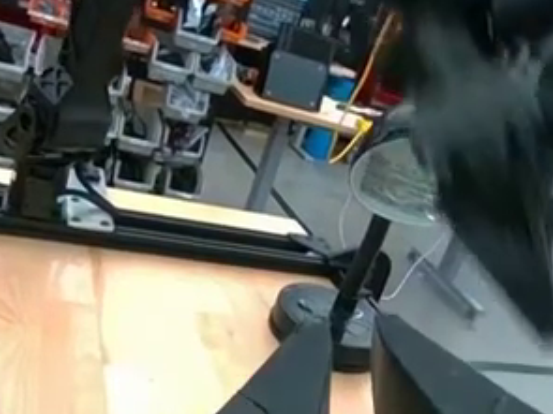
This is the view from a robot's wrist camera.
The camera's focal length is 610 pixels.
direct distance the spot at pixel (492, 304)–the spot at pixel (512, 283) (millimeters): 3189
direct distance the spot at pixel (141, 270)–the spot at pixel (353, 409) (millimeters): 269
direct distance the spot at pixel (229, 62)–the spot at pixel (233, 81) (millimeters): 78
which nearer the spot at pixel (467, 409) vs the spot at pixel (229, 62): spot at pixel (467, 409)
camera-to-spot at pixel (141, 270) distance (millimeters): 651
